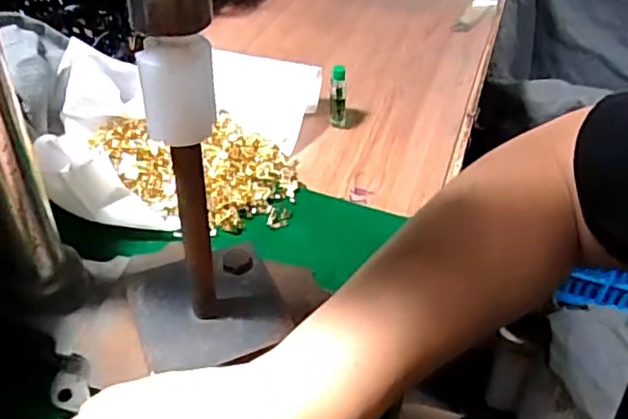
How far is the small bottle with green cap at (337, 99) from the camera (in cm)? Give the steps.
Opposite edges: (338, 63), (338, 127)
Actual size ≈ 5.5 cm
Apparent size = 127 - 63 = 64 px
Focal length ≈ 630 px
Depth = focal length * actual size / apparent size = 630 * 5.5 / 64 = 54.1 cm
